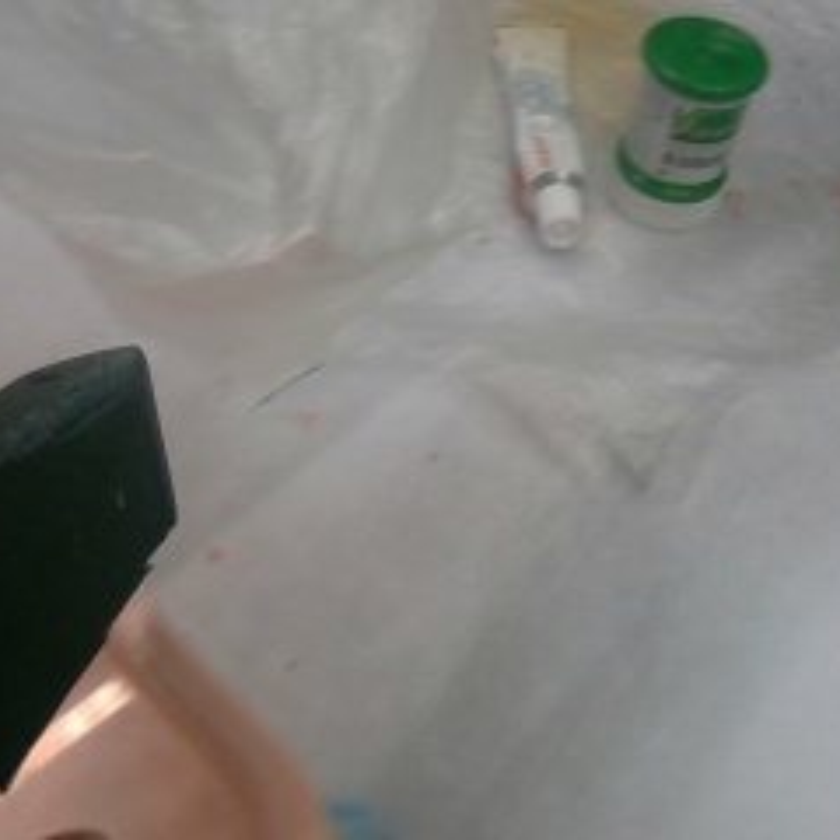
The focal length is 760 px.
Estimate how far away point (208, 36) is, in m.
0.296
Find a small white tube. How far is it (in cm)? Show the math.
Pixel: (537, 131)
Edge pixels: (511, 141), (576, 131)
Span in the image = sqrt((576 - 511)^2 + (141 - 131)^2) = 66 px
Actual span: about 2.3 cm
Distance = focal length * actual span / span in the image = 760 * 2.3 / 66 = 26.5 cm
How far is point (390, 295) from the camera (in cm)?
23.4
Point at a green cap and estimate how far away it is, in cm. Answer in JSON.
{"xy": [694, 92], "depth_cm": 22.3}
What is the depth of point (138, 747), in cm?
15.9
